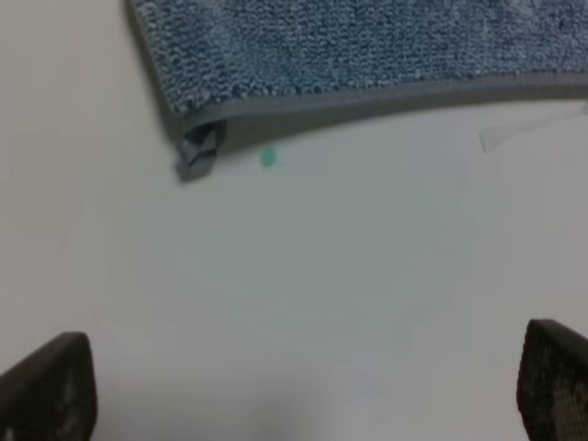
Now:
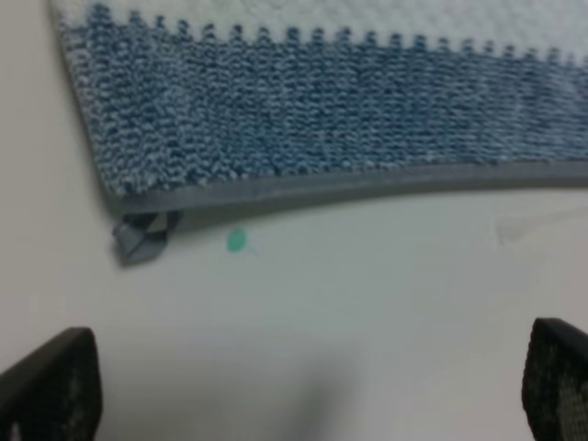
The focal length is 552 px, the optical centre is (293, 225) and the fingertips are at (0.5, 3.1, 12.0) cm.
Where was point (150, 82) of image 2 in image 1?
[200, 22]
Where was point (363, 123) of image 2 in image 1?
[362, 50]
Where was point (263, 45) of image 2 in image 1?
out of view
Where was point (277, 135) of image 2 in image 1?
[295, 64]
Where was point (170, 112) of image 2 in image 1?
[216, 44]
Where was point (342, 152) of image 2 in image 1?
[347, 75]
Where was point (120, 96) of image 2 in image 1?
[180, 34]
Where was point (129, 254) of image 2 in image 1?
[189, 165]
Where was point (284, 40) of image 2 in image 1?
out of view
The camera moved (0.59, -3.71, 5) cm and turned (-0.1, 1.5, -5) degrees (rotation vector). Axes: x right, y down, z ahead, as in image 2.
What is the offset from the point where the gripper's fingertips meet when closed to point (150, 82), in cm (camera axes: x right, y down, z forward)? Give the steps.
In image 1: (200, 22)
Lens distortion: small
Corrected for the turn = (200, 22) rotated by (0.1, -1.5, 5) degrees = (203, 12)
Disparity in y = 12 - 82 = -70 px
Pixels from centre = 12 - 225 = -213 px
Depth = (focal length * move down - pixels from centre * move ahead) / disparity = (552 * (-3.71) - (-213) * 5) / (-70) = (-2047.92 - (-1065)) / (-70) = -982.92 / (-70) = 14.0 cm
Right of the camera = (x - centre x) * depth / focal length = (150 - 293) * 14.0 / 552 = -3.6 cm
Down from the camera = (y - centre y) * depth / focal length = (82 - 225) * 14.0 / 552 = -3.6 cm
Offset = (right, down, depth) - fingertips = (-3.6, -3.6, 14.0) - (0.5, 3.1, 12.0) = (-4.1, -6.7, 2.0) cm
Is that point where the fingertips would close? no
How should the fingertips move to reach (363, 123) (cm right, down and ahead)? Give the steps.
In image 1: (362, 50)
Lens distortion: small
Corrected for the turn = (362, 50) rotated by (0.1, -1.5, 5) degrees = (362, 56)
Disparity in y = 56 - 123 = -67 px
Pixels from centre = 56 - 225 = -169 px
Depth = (focal length * move down - pixels from centre * move ahead) / disparity = (552 * (-3.71) - (-169) * 5) / (-67) = (-2047.92 - (-845)) / (-67) = -1202.92 / (-67) = 18.0 cm
Right of the camera = (x - centre x) * depth / focal length = (363 - 293) * 18.0 / 552 = 2.3 cm
Down from the camera = (y - centre y) * depth / focal length = (123 - 225) * 18.0 / 552 = -3.3 cm
Offset = (right, down, depth) - fingertips = (2.3, -3.3, 18.0) - (0.5, 3.1, 12.0) = (1.8, -6.4, 6.0) cm
Is that point where the fingertips would close? no
